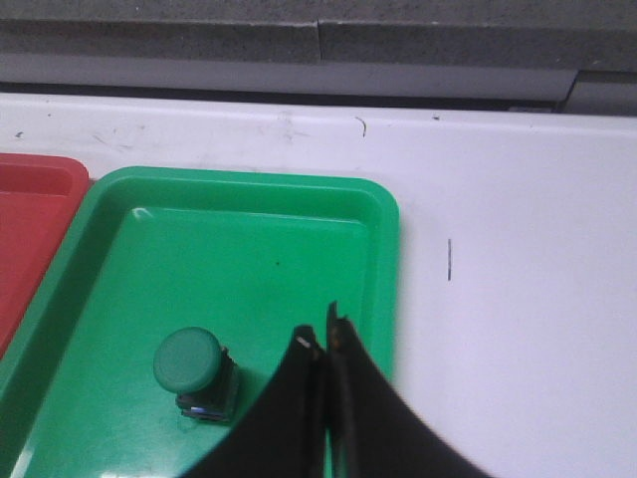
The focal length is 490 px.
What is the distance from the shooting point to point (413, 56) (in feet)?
1.399

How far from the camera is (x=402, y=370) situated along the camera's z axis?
0.338 metres

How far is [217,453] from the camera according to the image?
0.066 m

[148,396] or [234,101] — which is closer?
[148,396]

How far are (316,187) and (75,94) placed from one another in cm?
31.8

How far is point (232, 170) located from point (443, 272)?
7.52 inches

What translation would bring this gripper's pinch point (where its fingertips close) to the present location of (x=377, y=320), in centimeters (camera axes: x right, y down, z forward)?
(3.9, 3.0, 21.4)

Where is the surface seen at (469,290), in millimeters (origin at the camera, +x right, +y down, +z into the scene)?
(116, 47, 369)

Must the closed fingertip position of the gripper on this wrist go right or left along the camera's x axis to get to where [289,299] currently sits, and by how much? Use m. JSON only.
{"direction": "left", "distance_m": 0.023}

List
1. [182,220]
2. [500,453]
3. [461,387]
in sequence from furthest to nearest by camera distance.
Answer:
[182,220], [461,387], [500,453]

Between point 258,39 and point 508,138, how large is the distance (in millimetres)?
242

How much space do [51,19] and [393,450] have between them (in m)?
0.506

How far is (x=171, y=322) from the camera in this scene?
367 mm

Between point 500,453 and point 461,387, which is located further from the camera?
point 461,387

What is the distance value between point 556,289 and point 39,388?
372mm

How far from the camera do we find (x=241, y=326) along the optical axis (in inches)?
14.25

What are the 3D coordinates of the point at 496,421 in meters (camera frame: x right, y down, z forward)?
(0.115, 0.124, 0.315)

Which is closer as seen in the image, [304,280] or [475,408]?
[475,408]

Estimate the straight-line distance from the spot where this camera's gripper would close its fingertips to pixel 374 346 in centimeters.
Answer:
21.2

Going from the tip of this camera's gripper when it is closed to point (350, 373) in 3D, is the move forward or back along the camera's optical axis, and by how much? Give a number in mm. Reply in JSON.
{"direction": "back", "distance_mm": 29}

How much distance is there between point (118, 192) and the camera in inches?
16.58

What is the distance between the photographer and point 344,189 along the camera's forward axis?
15.46 inches

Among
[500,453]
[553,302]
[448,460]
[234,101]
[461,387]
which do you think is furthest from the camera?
[234,101]

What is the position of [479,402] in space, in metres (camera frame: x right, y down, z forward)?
(0.107, 0.115, 0.323)

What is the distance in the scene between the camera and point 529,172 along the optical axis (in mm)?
427

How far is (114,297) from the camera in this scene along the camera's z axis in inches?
15.08

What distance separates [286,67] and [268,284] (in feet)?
0.699
